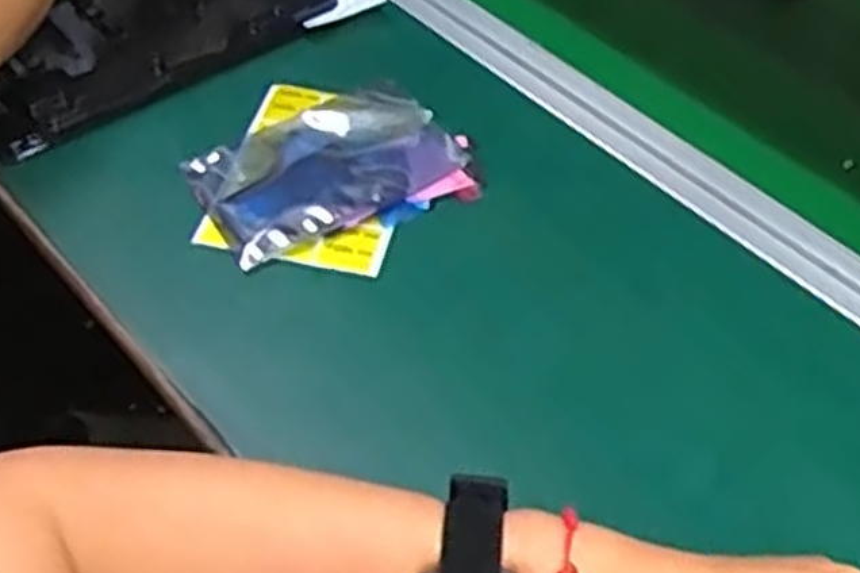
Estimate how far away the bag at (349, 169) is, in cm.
61.5
